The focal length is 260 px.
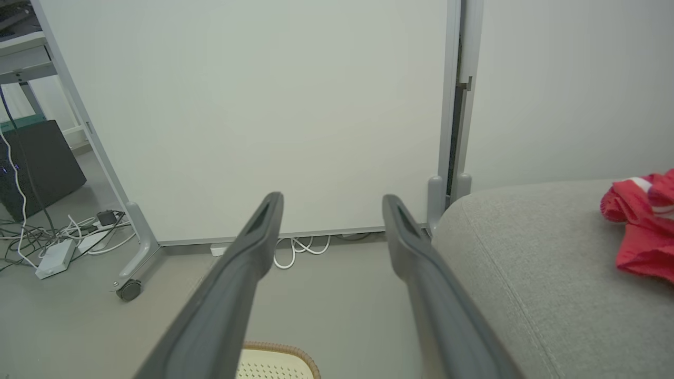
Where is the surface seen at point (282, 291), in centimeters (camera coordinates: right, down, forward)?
(-15.0, 29.8, 73.5)

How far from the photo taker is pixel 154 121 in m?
0.691

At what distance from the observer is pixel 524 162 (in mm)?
701

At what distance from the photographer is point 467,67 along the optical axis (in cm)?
59.9

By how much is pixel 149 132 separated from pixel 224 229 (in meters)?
0.361

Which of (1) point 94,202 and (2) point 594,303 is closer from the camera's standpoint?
(2) point 594,303

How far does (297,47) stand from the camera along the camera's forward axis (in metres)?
0.596

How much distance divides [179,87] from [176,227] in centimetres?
46.6

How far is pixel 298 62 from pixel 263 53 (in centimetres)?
8.7

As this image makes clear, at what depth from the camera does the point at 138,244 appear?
102.6 cm

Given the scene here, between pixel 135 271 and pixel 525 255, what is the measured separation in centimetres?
100.2

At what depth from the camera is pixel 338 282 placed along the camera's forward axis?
739 mm

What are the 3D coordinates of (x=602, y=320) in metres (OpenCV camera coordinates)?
(0.231, 0.115, 0.206)

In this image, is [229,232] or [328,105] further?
[229,232]

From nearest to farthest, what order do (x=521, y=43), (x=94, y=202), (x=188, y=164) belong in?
(x=521, y=43), (x=188, y=164), (x=94, y=202)

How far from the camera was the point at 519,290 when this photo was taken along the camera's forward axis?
0.863ft

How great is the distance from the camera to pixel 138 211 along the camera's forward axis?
2.726 ft
